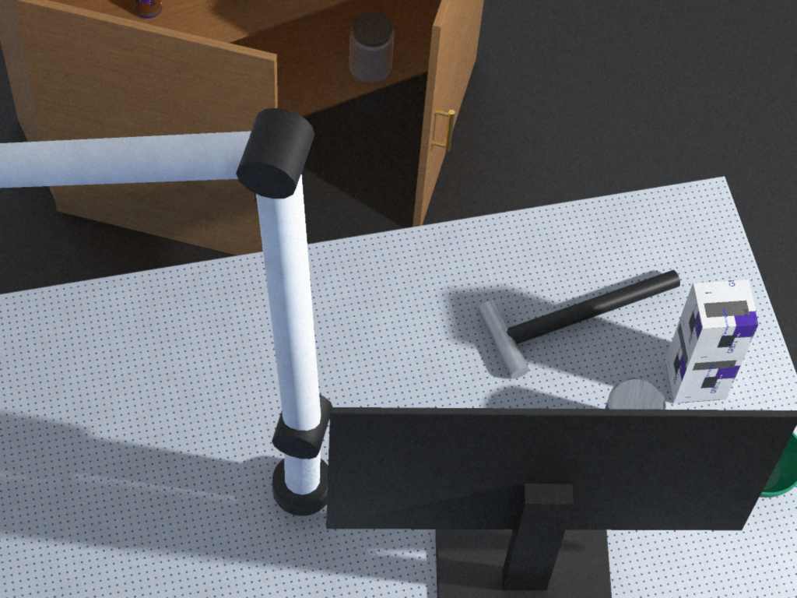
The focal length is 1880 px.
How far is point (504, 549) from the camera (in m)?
2.39
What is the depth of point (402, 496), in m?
2.17
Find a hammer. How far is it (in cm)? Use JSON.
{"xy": [564, 318], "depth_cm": 254.6}
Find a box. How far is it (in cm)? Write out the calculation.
Pixel: (710, 340)
Edge pixels: (676, 329), (745, 353)
Span in the image = √((745 - 676)² + (353 - 329)²) = 73 px
True span ≈ 9.6 cm
Depth = focal length · true span / span in the image = 1880 · 9.6 / 73 = 247.2 cm
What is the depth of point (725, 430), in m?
2.03
